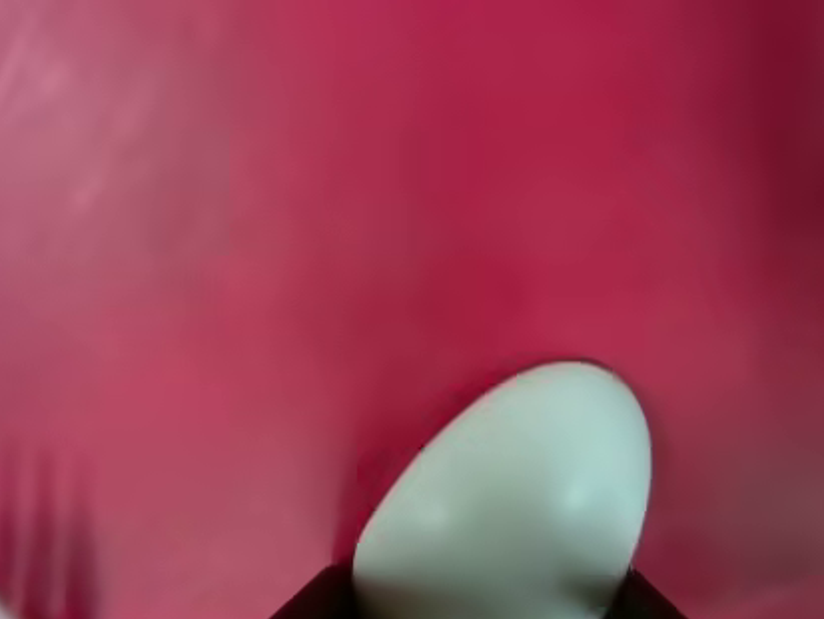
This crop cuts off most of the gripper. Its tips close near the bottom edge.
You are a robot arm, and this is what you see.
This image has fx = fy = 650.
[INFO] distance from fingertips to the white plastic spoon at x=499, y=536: 1.5 cm
